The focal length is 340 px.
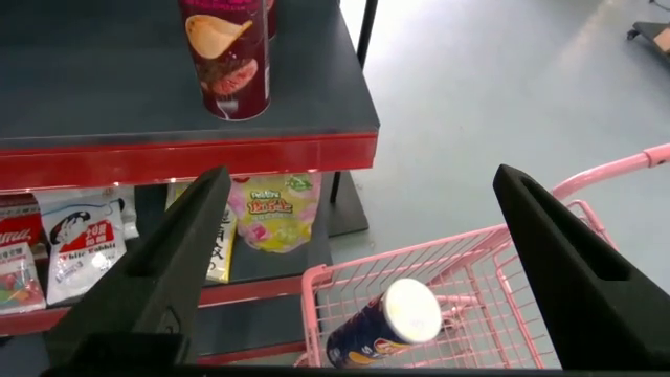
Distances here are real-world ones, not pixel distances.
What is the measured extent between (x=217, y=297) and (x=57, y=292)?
271 mm

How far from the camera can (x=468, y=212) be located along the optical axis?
1401 millimetres

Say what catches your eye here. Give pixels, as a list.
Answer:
- cart [484, 304]

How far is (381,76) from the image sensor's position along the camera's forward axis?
1796mm

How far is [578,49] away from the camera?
212.9 cm

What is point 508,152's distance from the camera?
5.238ft

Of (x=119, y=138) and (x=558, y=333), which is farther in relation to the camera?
(x=119, y=138)

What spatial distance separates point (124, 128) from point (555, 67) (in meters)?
2.37

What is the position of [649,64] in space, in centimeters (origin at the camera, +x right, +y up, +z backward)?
(196.4, 82.5, -211.2)

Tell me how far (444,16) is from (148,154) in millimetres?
2358

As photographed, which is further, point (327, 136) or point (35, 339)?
point (35, 339)

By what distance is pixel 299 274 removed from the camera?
67.3cm

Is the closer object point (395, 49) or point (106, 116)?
point (106, 116)

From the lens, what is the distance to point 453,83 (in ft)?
5.99

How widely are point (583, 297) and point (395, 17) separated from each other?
2.32 m

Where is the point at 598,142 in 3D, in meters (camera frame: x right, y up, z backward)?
(1.331, 0.272, -1.704)

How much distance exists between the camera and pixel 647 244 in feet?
4.68

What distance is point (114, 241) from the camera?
0.65 m
